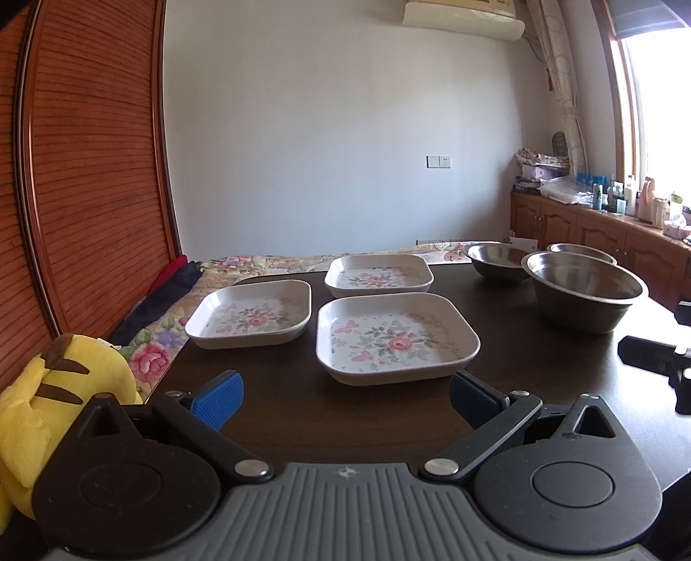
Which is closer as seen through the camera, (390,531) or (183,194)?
(390,531)

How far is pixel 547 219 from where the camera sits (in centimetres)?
173.9

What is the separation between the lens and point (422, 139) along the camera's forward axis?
197.3 centimetres

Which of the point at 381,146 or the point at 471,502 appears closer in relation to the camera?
the point at 471,502

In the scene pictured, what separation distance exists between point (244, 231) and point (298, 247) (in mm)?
407

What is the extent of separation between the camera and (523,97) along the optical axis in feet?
5.965

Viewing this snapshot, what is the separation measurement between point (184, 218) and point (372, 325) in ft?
7.293

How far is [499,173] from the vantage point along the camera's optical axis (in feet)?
6.799

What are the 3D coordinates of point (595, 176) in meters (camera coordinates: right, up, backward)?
(1.535, 0.775, -1.457)

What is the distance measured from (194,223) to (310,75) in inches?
52.29

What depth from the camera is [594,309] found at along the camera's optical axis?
0.836 feet

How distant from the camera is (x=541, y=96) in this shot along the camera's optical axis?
1801 mm

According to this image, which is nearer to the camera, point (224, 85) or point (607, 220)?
point (607, 220)

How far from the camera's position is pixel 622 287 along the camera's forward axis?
1.004 feet

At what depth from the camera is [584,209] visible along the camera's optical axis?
1364mm

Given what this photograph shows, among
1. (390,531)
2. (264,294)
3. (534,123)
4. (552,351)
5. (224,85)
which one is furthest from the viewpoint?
(534,123)

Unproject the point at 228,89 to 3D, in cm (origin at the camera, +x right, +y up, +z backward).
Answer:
(-82.6, 145.1, -174.9)

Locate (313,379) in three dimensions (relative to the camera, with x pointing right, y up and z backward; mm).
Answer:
(-31, -69, -277)

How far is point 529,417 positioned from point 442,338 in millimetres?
243

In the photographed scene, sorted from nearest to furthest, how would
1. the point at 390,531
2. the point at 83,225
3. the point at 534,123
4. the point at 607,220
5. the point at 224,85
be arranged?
the point at 390,531, the point at 83,225, the point at 607,220, the point at 224,85, the point at 534,123

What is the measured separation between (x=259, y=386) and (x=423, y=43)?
2418 millimetres

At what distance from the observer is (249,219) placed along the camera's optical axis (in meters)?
2.132

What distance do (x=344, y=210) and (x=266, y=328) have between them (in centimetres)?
190.3
